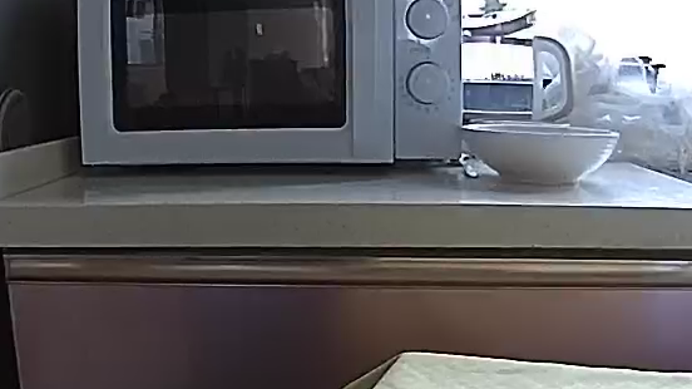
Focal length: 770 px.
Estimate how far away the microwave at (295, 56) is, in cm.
90.3
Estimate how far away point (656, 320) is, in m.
0.688
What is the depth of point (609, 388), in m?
0.465
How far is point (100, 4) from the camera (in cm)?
85.0
